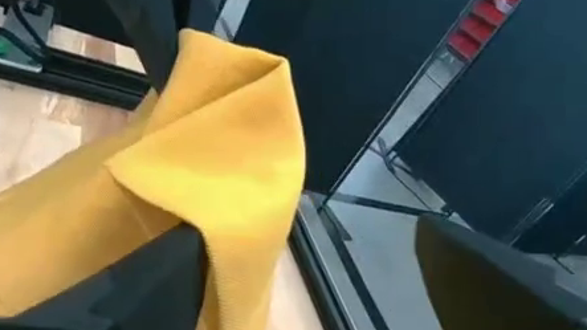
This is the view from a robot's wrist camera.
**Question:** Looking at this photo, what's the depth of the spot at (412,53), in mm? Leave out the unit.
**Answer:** 1653

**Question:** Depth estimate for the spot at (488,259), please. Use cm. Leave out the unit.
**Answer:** 8.0

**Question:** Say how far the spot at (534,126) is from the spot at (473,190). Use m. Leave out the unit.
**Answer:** 0.496

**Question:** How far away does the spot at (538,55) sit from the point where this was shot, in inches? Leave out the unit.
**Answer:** 94.1

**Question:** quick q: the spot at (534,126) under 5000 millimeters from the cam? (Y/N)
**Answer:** Y

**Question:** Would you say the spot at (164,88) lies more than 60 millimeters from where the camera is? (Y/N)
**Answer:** Y

